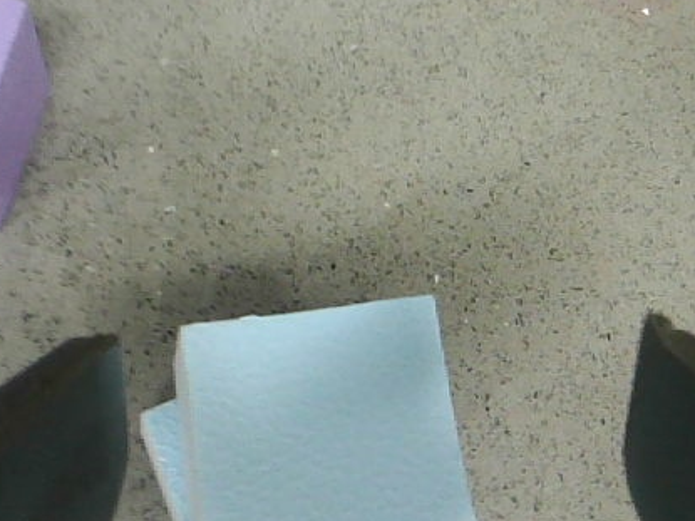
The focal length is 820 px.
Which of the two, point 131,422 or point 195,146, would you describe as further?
point 195,146

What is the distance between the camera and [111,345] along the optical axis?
10.7 centimetres

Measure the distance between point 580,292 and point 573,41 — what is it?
121mm

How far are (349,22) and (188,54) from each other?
0.071m

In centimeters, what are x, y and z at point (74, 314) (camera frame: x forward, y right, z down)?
(29.6, -9.6, 1.8)

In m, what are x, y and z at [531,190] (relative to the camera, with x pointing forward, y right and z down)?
(0.349, 0.079, -0.030)

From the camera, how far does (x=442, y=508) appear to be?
0.184m

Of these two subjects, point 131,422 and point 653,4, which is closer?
point 131,422

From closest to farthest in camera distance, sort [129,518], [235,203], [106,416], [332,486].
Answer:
[106,416] → [332,486] → [129,518] → [235,203]

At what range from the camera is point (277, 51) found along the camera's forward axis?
0.339 meters

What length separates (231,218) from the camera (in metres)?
0.317

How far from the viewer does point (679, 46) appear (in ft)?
1.272

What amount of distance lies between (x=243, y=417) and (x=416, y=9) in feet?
0.776

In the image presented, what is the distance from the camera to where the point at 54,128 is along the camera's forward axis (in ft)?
1.020

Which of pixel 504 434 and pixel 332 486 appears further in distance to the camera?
pixel 504 434

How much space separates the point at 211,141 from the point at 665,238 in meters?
0.200

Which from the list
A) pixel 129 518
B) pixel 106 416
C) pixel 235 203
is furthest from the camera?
pixel 235 203

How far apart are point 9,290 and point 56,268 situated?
0.017 metres

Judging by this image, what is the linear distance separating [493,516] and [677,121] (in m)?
0.199

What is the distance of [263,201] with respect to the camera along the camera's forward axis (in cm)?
32.2

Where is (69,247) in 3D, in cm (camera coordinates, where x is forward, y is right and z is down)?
(30.1, -10.0, -0.5)

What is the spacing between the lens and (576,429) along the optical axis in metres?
0.327

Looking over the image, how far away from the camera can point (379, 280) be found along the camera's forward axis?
0.324 metres
